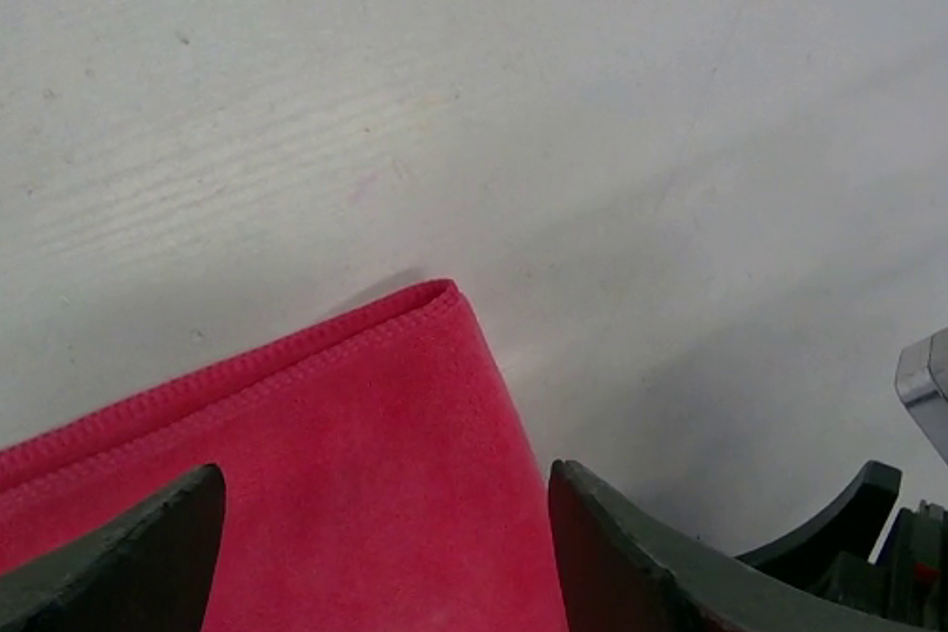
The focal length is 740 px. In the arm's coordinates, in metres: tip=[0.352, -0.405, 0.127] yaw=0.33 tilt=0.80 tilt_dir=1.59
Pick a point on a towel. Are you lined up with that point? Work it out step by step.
Towel: at (385, 608)
Going straight down, the gripper lands at: (308, 397)
Error right in the image ≈ 0.028 m
Error up in the image ≈ -0.077 m
Image right, in the arm's axes = (cos(yaw), sin(yaw)) = (cos(0.33), sin(0.33)) = (0.946, 0.324)
Image up, in the arm's axes = (-sin(yaw), cos(yaw)) = (-0.324, 0.946)
Move = error right × image right + error up × image up = 0.028 × (0.946, 0.324) + (-0.077) × (-0.324, 0.946) = (0.051, -0.064) m
New position = tip + move = (0.352, -0.405) + (0.051, -0.064) = (0.403, -0.469) m
Distance to move = √(0.051² + (-0.064)²) = 0.082 m
Lined up (within 0.02 m)? 0.082 ≥ 0.02, so no
